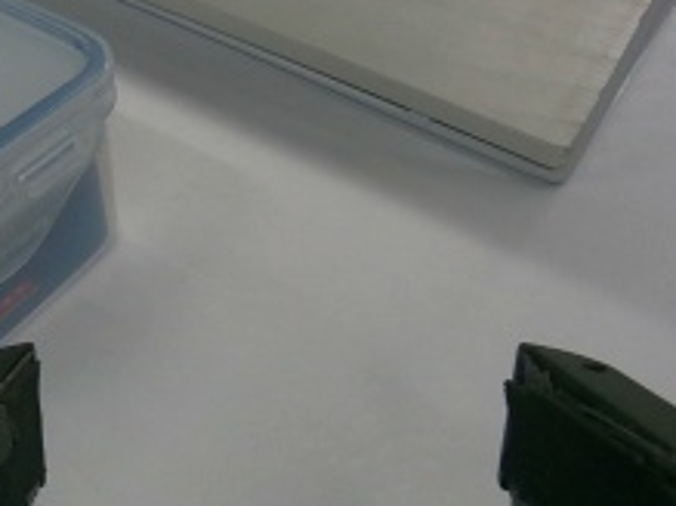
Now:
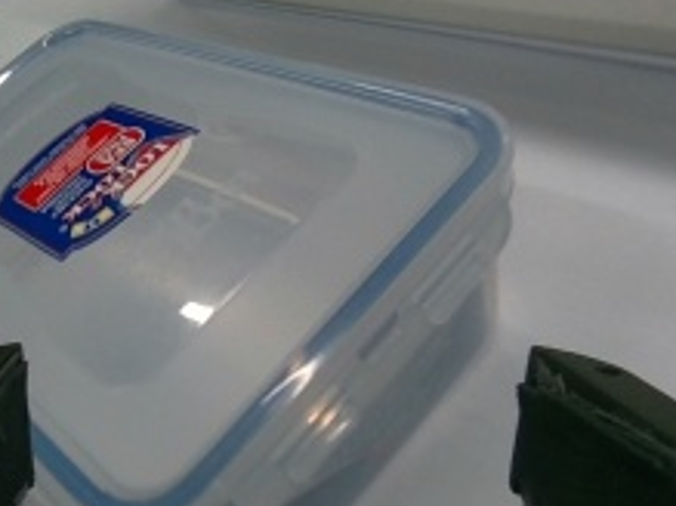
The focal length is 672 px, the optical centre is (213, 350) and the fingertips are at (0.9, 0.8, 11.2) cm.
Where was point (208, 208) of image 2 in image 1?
out of view
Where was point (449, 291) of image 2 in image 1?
[44, 171]
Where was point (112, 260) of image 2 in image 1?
out of view
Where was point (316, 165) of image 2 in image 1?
out of view
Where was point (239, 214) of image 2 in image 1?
out of view
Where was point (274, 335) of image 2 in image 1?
out of view
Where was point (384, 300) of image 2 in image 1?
out of view
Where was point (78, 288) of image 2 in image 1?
out of view
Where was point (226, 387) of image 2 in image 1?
out of view
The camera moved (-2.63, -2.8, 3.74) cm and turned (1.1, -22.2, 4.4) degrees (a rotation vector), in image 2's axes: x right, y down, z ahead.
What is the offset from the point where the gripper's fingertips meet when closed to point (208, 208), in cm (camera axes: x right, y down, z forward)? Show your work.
In image 1: out of view, so can't triangulate
Depth by eye ≈ 15.6 cm
Right of the camera = (x − centre x) × depth / focal length = (208 − 213) × 15.6 / 672 = -0.1 cm
Down from the camera = (y − centre y) × depth / focal length = (208 − 350) × 15.6 / 672 = -3.3 cm
From the fingertips = (right, down, depth) − fingertips = (-0.1, -3.3, 15.6) − (0.9, 0.8, 11.2) = (-1.0, -4.1, 4.4) cm
Is that point where the fingertips would close? no
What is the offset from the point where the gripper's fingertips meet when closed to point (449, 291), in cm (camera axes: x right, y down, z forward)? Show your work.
In image 1: (44, 171)
Lens distortion: small
Without the rotation = (44, 171) rotated by (-1.1, 22.2, -4.4) degrees = (296, 192)
Shift in x = 296 − 449 = -153 px
Pixels from centre = 296 − 213 = 83 px
Depth = (focal length × move right − pixels from centre × move ahead) / shift = (672 × (-2.63) − 83 × 3.74) / (-153) = (-1767.36 − 310.42) / (-153) = -2077.78 / (-153) = 13.6 cm
Right of the camera = (x − centre x) × depth / focal length = (449 − 213) × 13.6 / 672 = 4.8 cm
Down from the camera = (y − centre y) × depth / focal length = (291 − 350) × 13.6 / 672 = -1.2 cm
From the fingertips = (right, down, depth) − fingertips = (4.8, -1.2, 13.6) − (0.9, 0.8, 11.2) = (3.9, -2.0, 2.4) cm
Is that point where the fingertips would close? no
